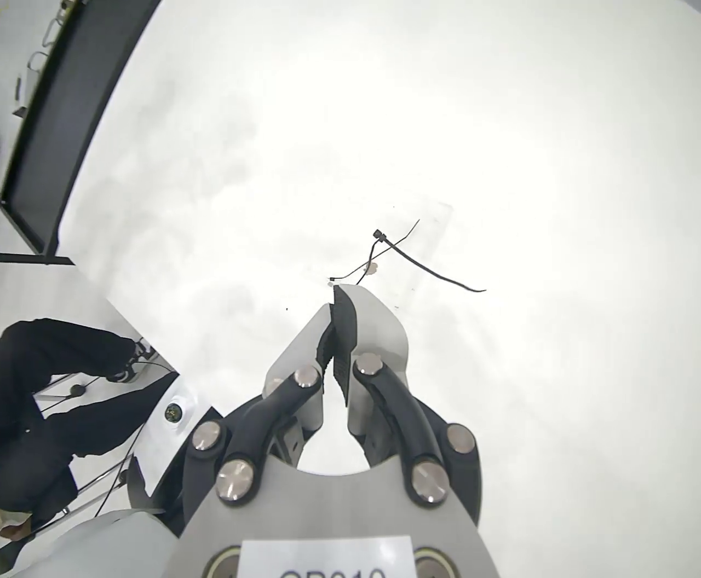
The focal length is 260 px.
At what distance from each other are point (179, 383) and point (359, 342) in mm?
660

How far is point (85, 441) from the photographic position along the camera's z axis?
584mm

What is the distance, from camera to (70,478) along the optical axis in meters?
0.65

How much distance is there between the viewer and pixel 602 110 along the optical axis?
0.20 metres

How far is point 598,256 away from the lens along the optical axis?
207 mm

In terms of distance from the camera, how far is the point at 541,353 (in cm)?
22.1

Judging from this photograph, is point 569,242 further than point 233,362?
No

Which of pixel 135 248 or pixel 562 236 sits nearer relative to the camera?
pixel 562 236

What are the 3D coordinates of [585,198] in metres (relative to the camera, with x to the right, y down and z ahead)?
(0.209, -0.074, 0.207)

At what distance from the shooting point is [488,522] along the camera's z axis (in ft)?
0.77

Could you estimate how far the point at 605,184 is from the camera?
0.665 ft

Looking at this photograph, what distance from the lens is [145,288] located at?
327 millimetres

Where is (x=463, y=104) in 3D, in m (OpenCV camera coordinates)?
(0.112, -0.165, 0.228)

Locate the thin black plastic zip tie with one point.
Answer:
(417, 264)

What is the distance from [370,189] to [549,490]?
1.064 feet

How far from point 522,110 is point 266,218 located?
262 millimetres

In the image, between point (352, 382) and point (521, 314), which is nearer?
point (352, 382)

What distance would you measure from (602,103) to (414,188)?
17.9 cm
